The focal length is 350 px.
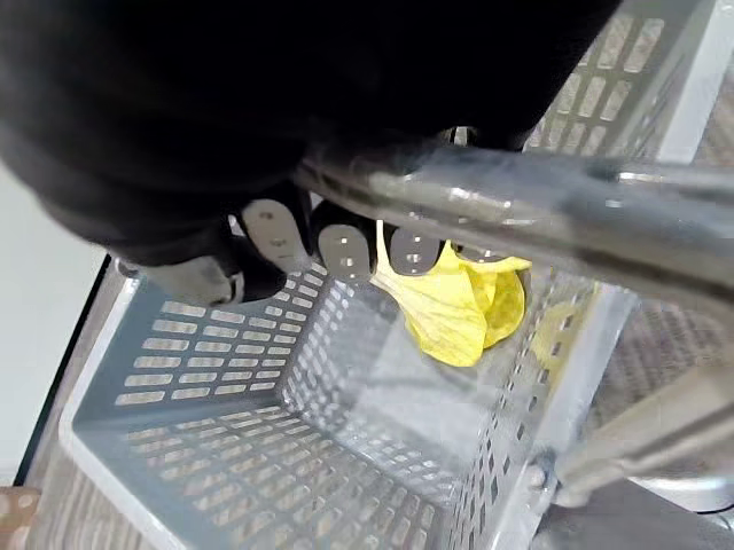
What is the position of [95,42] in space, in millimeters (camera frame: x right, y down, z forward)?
(-30, -28, 39)

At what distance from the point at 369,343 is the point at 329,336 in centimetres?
4.5

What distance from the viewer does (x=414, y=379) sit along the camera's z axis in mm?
330

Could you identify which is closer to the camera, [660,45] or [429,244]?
[429,244]

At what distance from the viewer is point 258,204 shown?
0.08 metres

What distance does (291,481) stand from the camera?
24.5cm

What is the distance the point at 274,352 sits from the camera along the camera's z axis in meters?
0.35

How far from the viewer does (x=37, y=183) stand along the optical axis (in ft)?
0.18

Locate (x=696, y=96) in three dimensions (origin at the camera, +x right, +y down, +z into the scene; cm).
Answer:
(12.0, -6.8, 11.9)

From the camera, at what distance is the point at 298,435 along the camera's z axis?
0.32 metres

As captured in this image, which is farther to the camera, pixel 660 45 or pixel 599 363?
pixel 660 45

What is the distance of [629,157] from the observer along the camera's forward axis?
0.615 feet

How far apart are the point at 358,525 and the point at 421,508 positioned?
0.07m

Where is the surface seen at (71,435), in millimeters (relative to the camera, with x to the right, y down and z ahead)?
(-176, 91, 211)

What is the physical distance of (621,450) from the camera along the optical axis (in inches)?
2.90

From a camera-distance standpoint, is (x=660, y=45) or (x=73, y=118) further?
(x=660, y=45)

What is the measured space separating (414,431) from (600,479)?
0.830 ft

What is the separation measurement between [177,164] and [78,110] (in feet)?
0.04

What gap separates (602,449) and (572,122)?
0.22 m

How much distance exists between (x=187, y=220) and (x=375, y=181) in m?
0.04

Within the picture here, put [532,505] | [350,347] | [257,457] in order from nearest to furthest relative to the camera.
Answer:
1. [532,505]
2. [257,457]
3. [350,347]

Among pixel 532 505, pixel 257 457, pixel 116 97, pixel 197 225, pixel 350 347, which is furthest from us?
pixel 350 347

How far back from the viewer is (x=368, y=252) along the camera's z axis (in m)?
0.09
